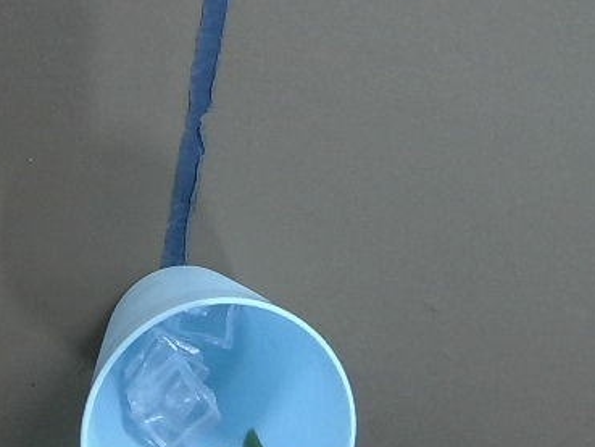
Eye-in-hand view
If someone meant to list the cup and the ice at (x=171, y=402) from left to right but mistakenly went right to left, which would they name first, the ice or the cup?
the cup

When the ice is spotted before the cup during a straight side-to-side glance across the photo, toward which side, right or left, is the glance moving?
right

